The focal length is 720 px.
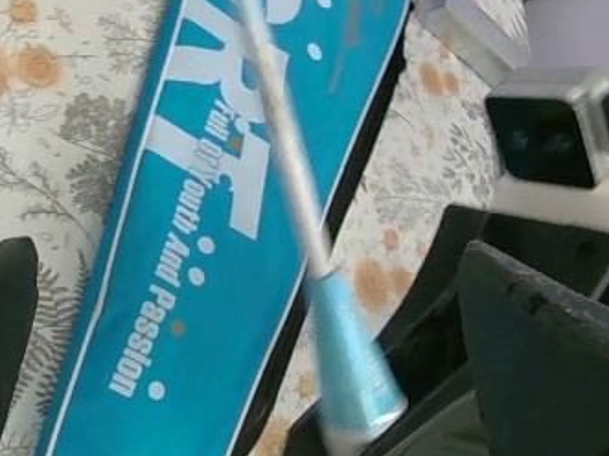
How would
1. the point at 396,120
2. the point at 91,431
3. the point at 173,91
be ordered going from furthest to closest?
1. the point at 396,120
2. the point at 173,91
3. the point at 91,431

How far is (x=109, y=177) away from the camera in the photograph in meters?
0.465

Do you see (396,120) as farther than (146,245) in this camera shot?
Yes

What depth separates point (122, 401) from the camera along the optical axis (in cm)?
41.1

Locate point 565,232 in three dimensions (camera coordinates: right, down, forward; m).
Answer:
(0.090, 0.001, 0.256)

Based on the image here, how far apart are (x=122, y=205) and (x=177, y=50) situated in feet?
0.422

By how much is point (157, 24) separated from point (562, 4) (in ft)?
2.315

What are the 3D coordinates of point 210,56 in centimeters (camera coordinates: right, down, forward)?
(-7.1, -12.9, 52.8)

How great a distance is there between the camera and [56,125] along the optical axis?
0.443 meters

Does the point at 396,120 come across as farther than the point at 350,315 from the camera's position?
Yes

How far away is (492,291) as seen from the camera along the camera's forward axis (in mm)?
129

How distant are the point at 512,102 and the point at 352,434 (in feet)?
0.449

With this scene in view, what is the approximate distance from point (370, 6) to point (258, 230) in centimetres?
29.7

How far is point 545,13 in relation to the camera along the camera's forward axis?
1.031 meters

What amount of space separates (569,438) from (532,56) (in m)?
1.018

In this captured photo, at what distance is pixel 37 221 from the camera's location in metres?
0.423

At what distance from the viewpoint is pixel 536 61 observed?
102.9 cm

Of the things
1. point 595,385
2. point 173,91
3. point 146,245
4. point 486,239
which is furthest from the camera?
point 173,91

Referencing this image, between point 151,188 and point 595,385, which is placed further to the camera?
point 151,188

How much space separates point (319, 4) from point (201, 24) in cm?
14.7

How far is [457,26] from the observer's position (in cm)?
78.1

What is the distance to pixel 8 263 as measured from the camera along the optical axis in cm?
12.9

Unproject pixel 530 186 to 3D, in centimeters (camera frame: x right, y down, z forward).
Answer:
(8.9, -1.7, 28.8)
